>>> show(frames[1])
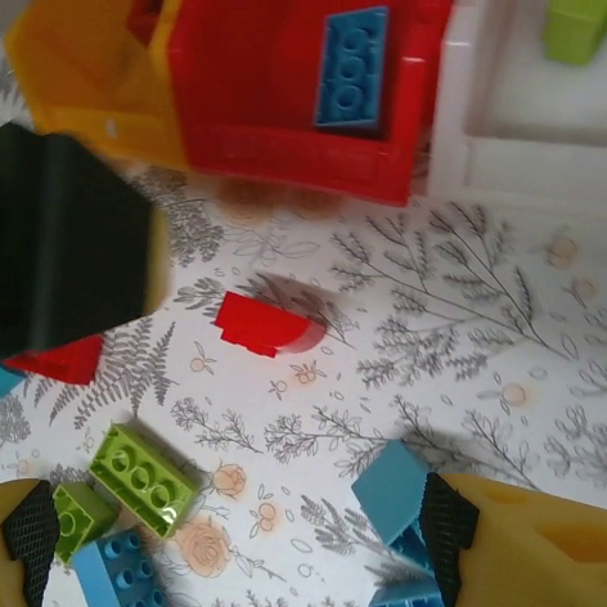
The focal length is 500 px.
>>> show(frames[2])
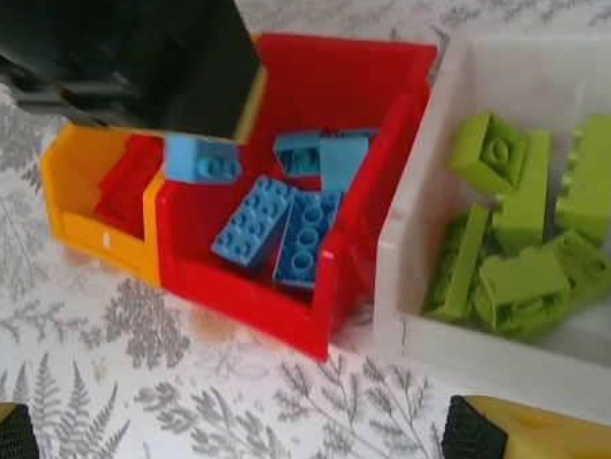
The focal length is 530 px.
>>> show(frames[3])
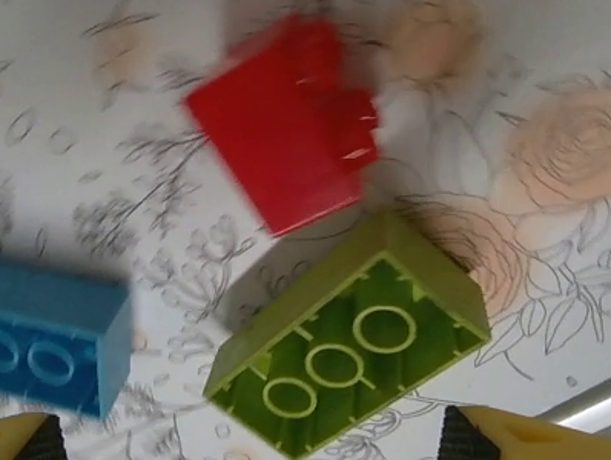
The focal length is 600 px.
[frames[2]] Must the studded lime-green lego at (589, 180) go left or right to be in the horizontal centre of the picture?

left

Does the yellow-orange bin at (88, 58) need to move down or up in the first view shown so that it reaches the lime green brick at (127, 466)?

down

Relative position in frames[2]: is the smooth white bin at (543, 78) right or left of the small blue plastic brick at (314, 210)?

right

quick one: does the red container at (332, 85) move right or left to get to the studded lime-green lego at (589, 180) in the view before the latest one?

right

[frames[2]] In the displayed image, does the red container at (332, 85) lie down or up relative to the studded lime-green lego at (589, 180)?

up

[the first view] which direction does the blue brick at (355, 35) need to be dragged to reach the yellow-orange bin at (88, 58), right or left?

left

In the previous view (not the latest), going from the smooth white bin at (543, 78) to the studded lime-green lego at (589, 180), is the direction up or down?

down

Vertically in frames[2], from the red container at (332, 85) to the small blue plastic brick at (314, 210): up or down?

down

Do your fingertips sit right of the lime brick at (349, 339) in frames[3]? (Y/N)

N

